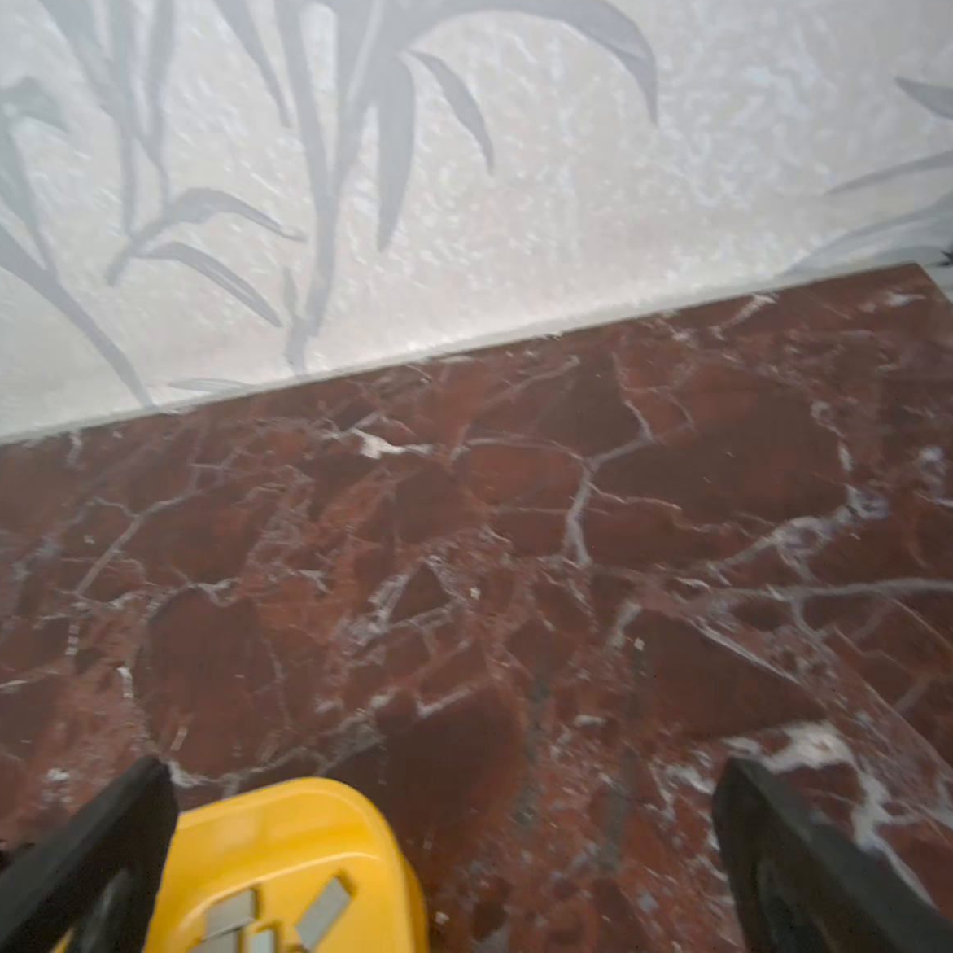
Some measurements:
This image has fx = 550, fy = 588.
**Along the approach direction, how far is the yellow tray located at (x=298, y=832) past the fingertips in millimetres? Roughly is fine. Write numbers in words.**
one hundred four millimetres

**Relative to the hand, does the yellow tray fall on the left or right?**
left

